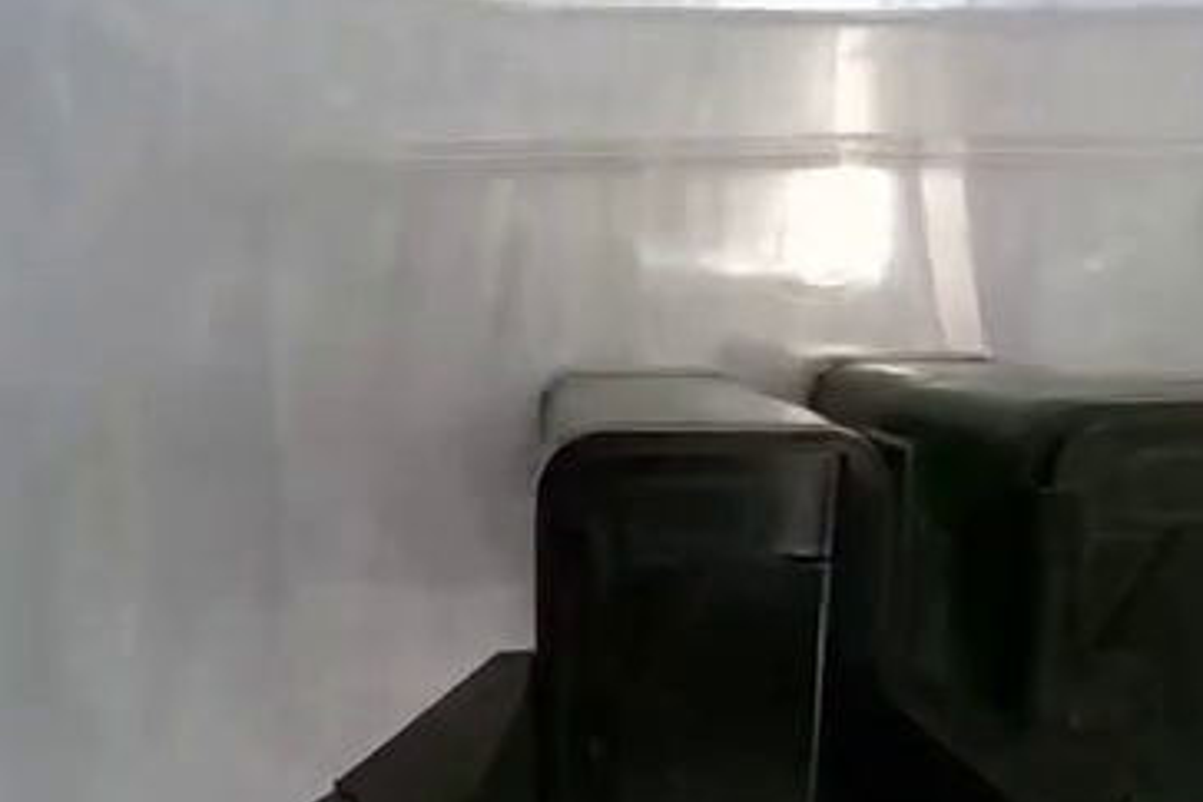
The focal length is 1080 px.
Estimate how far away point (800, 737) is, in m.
0.10
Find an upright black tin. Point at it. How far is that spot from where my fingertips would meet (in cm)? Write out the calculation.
Where the fingertips would meet: at (688, 700), depth ~ 10.9 cm
Upright black tin: at (700, 694), depth ~ 9.6 cm
Ahead = object depth - fingertip depth = 9.6 - 10.9 = -1.3 cm
Right of the fingertips ~ 0.0 cm
Down from the fingertips ~ -0.3 cm
Distance = sqrt(ahead**2 + right**2 + down**2) = sqrt((-1.3)**2 + 0.0**2 + (-0.3)**2) = 1.3 cm
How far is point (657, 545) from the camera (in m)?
0.09
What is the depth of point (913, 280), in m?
0.17
